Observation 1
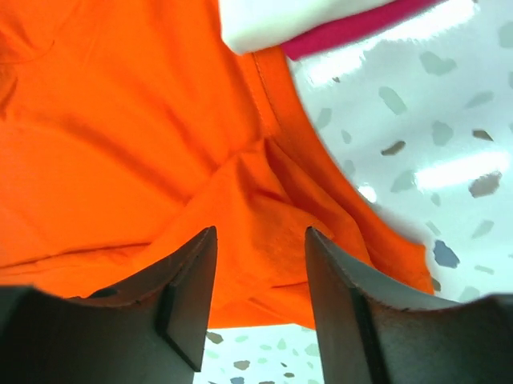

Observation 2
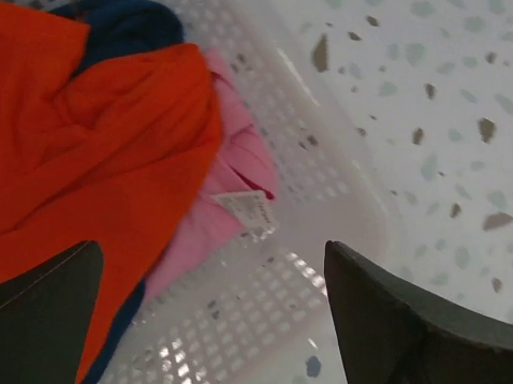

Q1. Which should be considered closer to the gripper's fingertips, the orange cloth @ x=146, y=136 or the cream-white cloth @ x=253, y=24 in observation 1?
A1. The cream-white cloth

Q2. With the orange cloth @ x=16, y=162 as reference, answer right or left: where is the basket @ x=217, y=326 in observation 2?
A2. Right

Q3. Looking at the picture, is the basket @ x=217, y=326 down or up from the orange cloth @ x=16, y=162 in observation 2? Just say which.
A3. Down

